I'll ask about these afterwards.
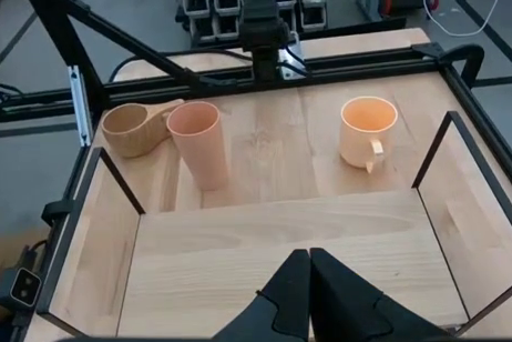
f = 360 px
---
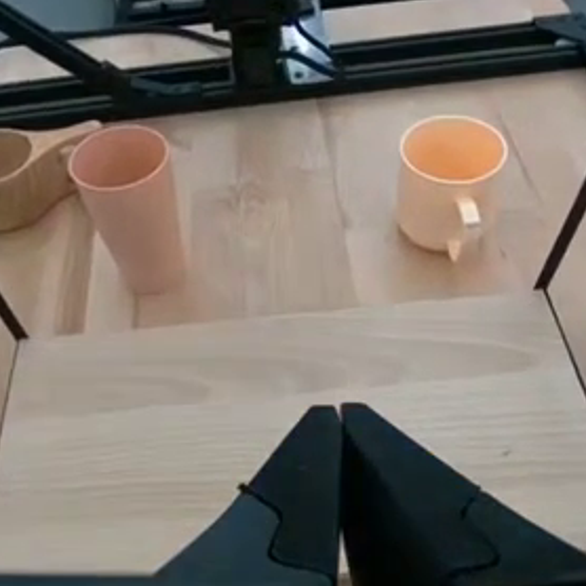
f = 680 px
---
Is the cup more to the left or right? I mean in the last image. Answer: right
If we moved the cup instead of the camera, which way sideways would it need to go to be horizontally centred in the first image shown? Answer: left
